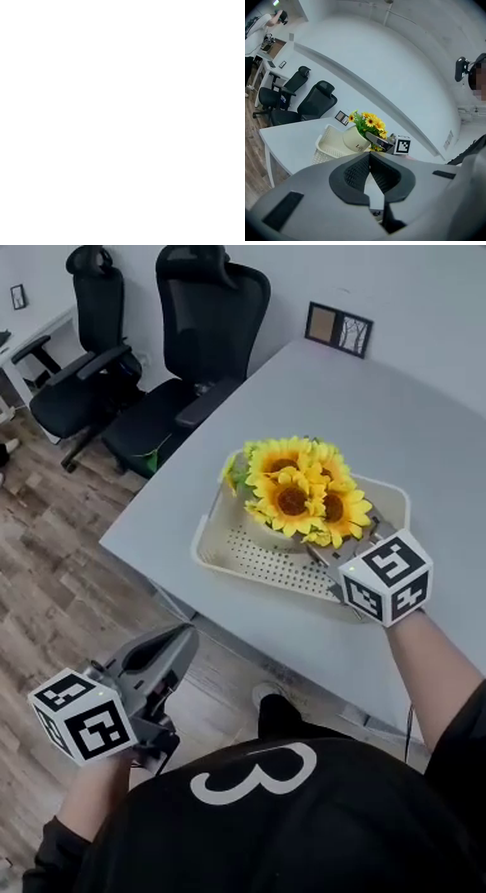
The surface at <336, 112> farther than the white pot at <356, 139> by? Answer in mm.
840 millimetres
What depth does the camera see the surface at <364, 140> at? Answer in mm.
264 millimetres
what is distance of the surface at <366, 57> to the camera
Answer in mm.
890 millimetres
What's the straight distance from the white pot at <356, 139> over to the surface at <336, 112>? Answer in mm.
961 millimetres
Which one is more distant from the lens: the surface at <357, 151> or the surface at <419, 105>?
The surface at <419, 105>
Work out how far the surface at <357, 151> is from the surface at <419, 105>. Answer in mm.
1302 millimetres
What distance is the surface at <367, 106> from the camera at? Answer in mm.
1123 millimetres
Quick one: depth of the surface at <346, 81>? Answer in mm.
1054 millimetres
